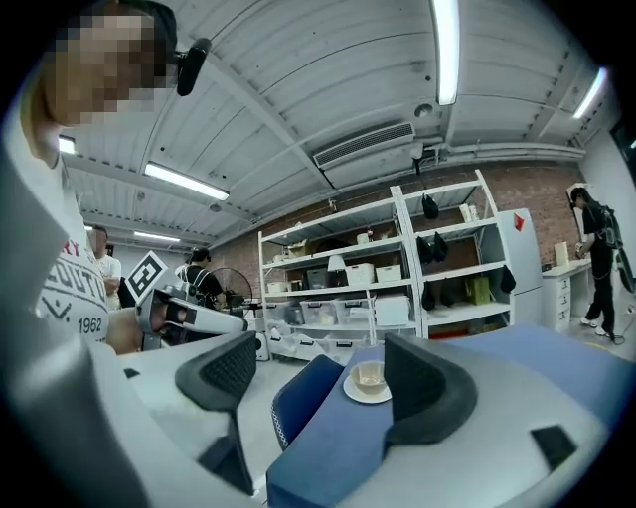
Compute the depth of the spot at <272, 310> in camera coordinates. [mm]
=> Approximately 1908 millimetres.
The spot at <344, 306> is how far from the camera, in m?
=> Approximately 1.461 metres.
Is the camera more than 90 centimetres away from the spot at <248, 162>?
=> Yep.
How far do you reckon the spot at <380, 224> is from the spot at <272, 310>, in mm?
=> Approximately 1894 millimetres.
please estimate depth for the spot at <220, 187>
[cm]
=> Approximately 211.8 centimetres.
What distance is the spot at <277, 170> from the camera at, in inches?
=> Approximately 81.2 inches.
